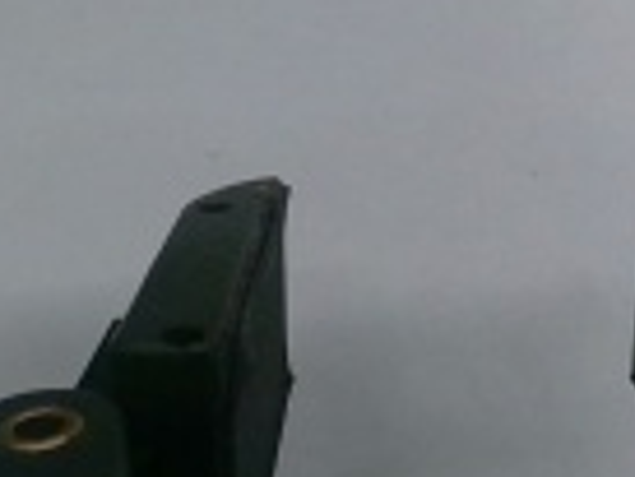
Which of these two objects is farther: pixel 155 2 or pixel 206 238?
pixel 155 2

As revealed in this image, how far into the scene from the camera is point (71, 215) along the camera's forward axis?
146 millimetres

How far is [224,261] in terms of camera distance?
0.087 metres

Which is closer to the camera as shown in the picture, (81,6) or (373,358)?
(373,358)

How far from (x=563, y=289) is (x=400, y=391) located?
31mm

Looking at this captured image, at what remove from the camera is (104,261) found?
0.143 meters

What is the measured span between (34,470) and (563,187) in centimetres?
11.1

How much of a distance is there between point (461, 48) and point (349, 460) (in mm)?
79

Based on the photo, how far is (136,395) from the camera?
7.4 centimetres

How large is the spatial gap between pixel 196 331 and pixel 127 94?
3.59 inches

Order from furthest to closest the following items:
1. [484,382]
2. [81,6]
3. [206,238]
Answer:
[81,6]
[484,382]
[206,238]

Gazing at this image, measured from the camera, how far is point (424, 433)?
132 millimetres

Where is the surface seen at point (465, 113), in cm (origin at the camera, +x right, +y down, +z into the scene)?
(2.5, -2.1, 16.5)

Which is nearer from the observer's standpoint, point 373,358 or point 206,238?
point 206,238

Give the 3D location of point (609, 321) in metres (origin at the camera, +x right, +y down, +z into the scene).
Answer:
(0.043, 0.012, 0.144)

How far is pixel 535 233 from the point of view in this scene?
0.152m

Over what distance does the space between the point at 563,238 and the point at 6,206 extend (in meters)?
0.082

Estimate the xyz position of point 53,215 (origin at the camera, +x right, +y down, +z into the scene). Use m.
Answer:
(-0.038, -0.003, 0.146)

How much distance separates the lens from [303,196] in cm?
15.2

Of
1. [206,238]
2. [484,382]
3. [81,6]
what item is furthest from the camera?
[81,6]

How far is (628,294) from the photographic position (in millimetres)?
147

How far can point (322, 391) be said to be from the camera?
0.440 ft

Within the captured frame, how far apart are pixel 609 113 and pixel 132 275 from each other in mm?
84
